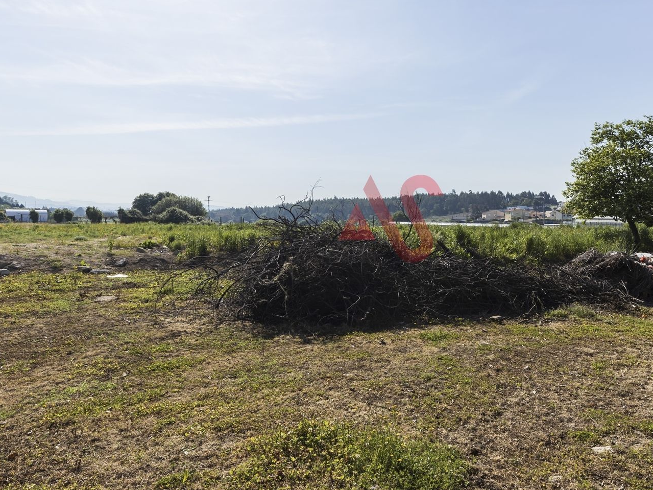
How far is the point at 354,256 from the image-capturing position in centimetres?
782

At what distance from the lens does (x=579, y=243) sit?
1231 centimetres

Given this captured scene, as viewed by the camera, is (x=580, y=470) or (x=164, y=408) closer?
(x=580, y=470)

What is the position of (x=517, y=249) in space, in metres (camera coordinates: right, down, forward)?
(5.14, 0.11, 11.42)

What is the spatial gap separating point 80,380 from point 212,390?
143 cm

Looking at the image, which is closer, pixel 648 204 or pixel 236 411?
pixel 236 411

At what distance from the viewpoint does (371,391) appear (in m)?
4.19

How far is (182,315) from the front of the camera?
753 centimetres

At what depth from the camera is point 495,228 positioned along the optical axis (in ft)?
44.2

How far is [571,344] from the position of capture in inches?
221

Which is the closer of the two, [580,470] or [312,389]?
[580,470]

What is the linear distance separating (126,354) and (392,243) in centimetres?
528

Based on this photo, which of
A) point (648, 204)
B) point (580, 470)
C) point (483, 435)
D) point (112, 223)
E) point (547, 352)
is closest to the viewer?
point (580, 470)

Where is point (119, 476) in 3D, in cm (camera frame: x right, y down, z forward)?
(-129, 145, 296)

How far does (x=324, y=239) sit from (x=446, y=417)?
17.0 ft

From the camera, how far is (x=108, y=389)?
4.44 m

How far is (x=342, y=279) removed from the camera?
757cm

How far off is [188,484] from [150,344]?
3.42 meters

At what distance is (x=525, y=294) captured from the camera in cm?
804

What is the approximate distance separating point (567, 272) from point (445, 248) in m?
2.61

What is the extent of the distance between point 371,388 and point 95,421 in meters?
2.33

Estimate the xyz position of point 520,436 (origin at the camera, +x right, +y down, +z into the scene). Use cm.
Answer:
(146, 142, 326)

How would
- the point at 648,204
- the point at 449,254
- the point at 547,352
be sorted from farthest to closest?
1. the point at 648,204
2. the point at 449,254
3. the point at 547,352
